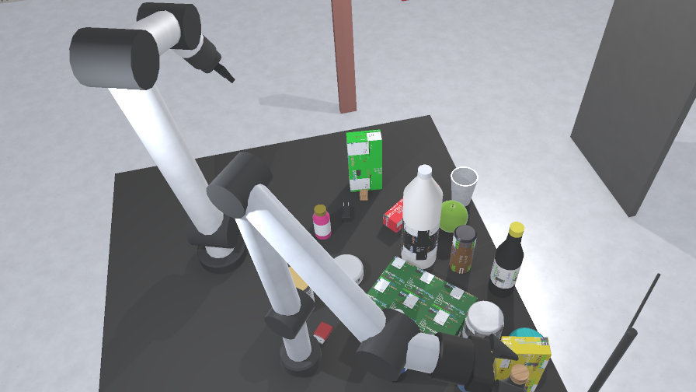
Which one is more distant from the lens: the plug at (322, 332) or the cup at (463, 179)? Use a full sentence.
Checking the plug at (322, 332) against the cup at (463, 179), the farther from the camera turns out to be the cup.
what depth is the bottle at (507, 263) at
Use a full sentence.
The distance between the camera and the bottle at (507, 263) comes out to 1.25 m.
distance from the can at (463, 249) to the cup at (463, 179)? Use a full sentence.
The Euclidean distance from the can at (463, 249) to the cup at (463, 179) measures 0.28 m.
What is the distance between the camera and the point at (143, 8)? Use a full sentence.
In this image, the depth of the point at (143, 8) is roughly 1.18 m.
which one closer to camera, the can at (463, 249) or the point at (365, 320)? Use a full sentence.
Between the can at (463, 249) and the point at (365, 320), the one that comes first in depth is the point at (365, 320).
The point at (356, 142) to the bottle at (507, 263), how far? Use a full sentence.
Going straight from the point at (356, 142) to the bottle at (507, 263) covers 0.49 m.
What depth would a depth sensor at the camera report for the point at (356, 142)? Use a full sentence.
The photo places the point at (356, 142) at a depth of 1.47 m.
